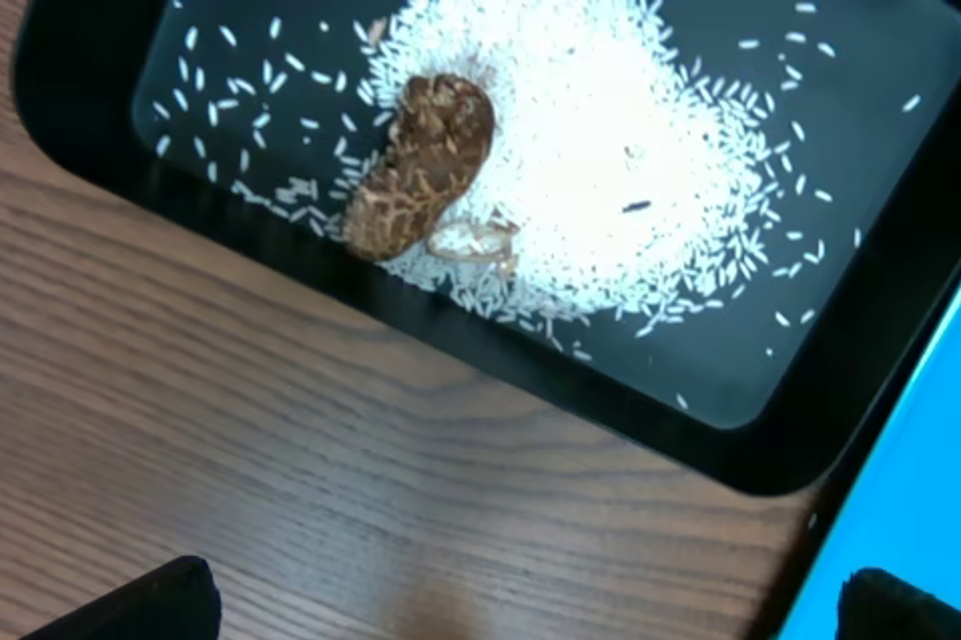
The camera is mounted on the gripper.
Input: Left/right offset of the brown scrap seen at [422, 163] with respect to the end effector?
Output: 0.033 m left.
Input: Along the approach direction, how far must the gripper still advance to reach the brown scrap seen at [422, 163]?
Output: 0.134 m.
